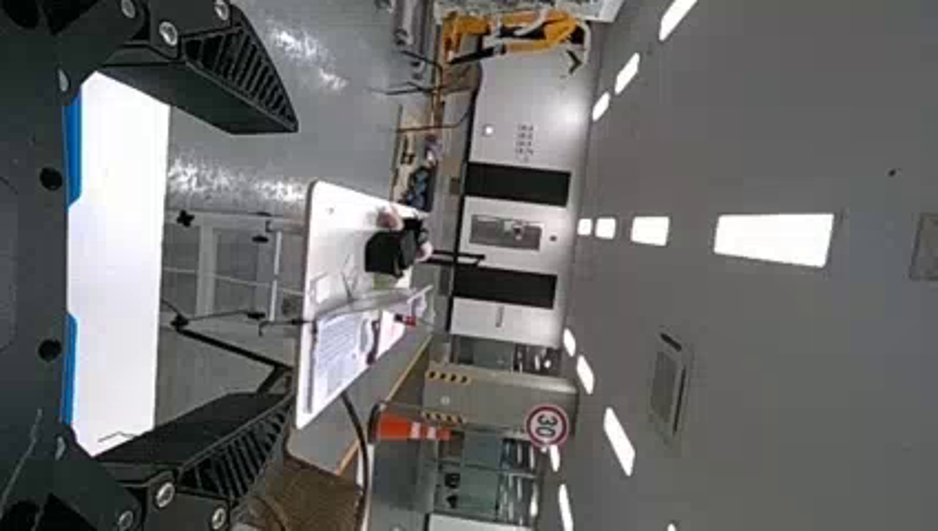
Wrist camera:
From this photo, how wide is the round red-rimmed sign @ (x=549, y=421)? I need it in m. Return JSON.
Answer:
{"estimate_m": 0.47}
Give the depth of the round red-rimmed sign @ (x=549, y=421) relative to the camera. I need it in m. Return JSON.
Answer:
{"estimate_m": 5.08}
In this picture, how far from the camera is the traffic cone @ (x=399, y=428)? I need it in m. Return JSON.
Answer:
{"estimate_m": 4.82}
